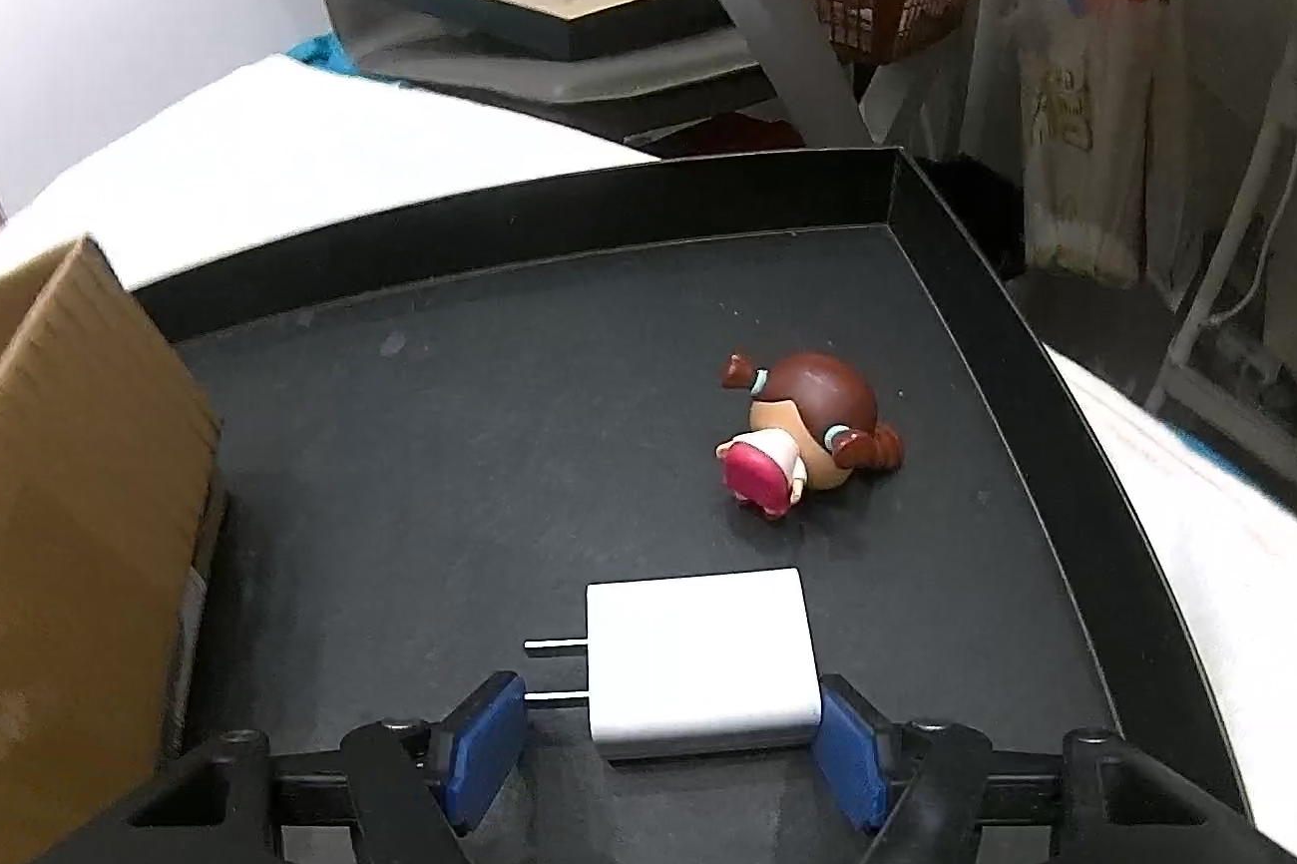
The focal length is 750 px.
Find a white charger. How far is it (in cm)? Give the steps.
Location: (694, 663)
Endpoints: (663, 579), (677, 754)
Size in pixels = sqrt((677 - 663)^2 + (754 - 579)^2) = 176 px
Physical size ≈ 3.5 cm
Depth = focal length * physical size / size in pixels = 750 * 3.5 / 176 = 14.9 cm
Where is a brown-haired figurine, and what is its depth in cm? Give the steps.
Location: (816, 425)
Endpoints: (716, 452), (869, 388)
Size in pixels = sqrt((869 - 716)^2 + (452 - 388)^2) = 166 px
Physical size ≈ 4.0 cm
Depth = focal length * physical size / size in pixels = 750 * 4.0 / 166 = 18.1 cm
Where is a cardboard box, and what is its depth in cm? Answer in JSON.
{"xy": [57, 439], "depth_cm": 11.3}
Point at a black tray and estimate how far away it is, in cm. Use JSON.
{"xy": [473, 402], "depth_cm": 21.1}
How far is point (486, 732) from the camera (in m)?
0.108
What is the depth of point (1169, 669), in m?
0.128
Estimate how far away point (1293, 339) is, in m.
0.425
